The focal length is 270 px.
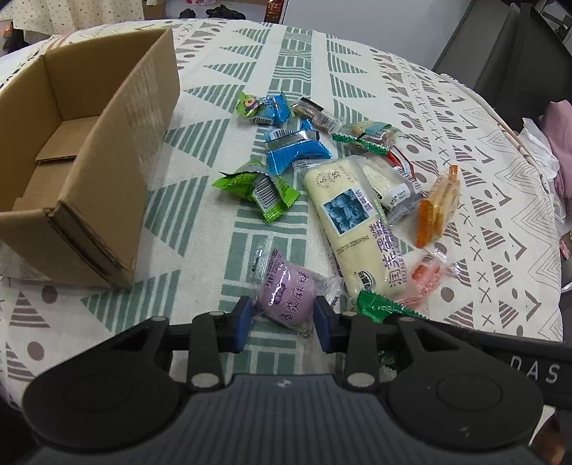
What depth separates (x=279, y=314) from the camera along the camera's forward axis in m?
0.148

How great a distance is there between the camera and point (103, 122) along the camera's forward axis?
9.3cm

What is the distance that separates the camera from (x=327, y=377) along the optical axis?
2.36 inches

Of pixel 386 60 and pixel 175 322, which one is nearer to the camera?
pixel 175 322

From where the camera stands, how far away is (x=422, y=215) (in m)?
0.197

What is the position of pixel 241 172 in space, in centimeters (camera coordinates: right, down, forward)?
(-3.0, -4.6, 18.2)

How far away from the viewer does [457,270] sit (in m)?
0.211

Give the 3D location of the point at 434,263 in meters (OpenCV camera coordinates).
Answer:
(0.122, 0.021, 0.189)

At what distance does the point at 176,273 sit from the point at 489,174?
1.393ft

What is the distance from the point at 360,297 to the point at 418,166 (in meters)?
0.204

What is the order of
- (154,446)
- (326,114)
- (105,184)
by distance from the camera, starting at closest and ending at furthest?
(154,446)
(105,184)
(326,114)

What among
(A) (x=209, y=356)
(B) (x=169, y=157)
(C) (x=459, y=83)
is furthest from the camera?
(C) (x=459, y=83)

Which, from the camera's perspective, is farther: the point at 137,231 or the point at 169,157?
the point at 169,157

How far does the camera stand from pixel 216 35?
1.203 feet

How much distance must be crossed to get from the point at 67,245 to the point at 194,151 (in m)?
0.159

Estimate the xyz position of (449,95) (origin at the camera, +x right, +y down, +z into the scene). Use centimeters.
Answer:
(32.9, -28.1, 39.4)

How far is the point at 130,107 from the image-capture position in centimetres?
11.9

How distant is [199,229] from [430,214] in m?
0.181

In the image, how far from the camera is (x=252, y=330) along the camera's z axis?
16.1 centimetres

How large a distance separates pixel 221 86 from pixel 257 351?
0.945 feet

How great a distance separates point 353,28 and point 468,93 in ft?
3.386

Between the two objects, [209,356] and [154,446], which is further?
[209,356]

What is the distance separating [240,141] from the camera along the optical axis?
0.235 meters
